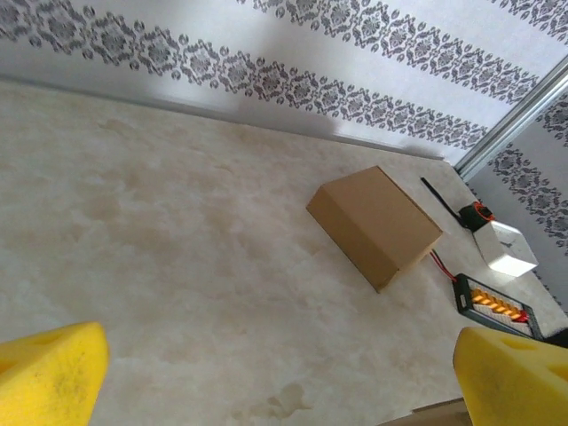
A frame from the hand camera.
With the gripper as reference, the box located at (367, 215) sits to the right.
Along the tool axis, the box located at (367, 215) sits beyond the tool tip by 36.4cm.
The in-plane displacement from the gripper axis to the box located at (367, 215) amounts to 12.0cm to the right and 13.8cm down.
